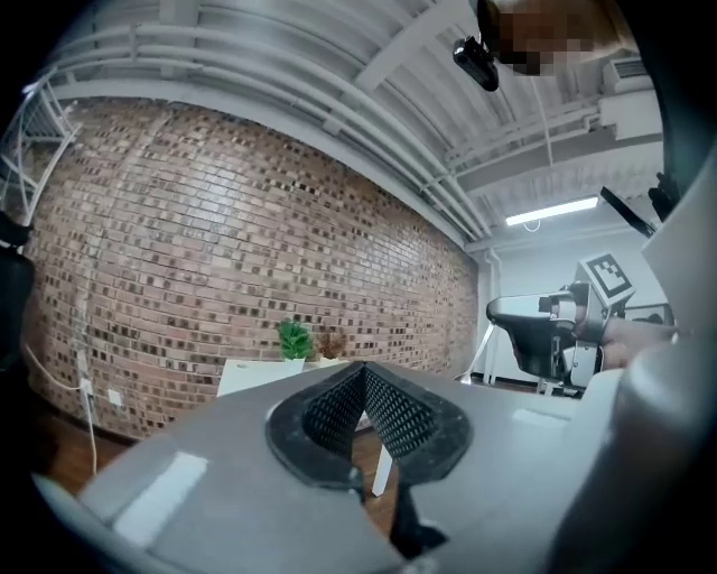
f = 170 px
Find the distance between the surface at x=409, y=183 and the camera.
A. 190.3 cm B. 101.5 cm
A
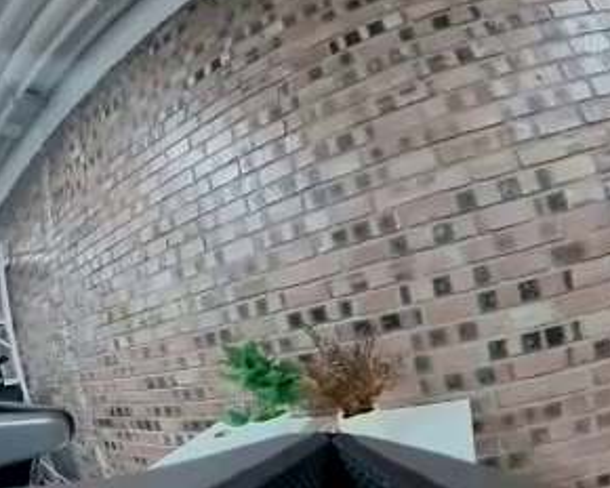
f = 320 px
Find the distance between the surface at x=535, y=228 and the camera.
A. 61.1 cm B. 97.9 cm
A
